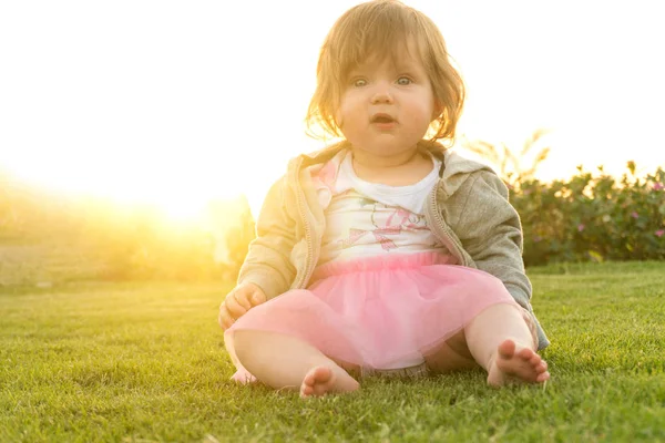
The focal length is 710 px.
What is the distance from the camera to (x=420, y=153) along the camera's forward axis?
268cm

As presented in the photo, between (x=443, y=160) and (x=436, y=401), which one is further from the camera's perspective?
(x=443, y=160)

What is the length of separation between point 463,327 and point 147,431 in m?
0.89

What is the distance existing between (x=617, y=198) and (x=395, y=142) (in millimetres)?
6437

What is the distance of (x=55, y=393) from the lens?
7.40 feet

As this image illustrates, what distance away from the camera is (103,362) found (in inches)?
112

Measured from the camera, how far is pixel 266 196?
2699 millimetres

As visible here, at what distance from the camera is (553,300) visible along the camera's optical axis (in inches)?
179

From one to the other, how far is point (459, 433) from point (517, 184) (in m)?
8.07

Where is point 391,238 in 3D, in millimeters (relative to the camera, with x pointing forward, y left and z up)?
(2404, -200, -58)

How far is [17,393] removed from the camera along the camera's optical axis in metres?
2.31

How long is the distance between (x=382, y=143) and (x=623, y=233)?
638 cm

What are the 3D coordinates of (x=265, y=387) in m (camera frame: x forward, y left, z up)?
(2.10, 0.20, -0.49)

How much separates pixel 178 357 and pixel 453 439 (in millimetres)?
1932

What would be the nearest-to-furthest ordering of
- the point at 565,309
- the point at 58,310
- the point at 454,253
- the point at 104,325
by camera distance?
1. the point at 454,253
2. the point at 565,309
3. the point at 104,325
4. the point at 58,310

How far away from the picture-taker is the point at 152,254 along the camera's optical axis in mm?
9773

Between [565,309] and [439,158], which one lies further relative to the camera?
[565,309]

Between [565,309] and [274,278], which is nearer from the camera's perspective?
[274,278]

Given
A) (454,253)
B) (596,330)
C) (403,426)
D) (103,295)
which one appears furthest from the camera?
(103,295)

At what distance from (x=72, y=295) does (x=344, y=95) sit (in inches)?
238

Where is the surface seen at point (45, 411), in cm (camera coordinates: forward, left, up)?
(199, 80, -53)

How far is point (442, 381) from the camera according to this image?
1.96 metres

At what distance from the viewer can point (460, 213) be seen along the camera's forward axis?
7.86ft
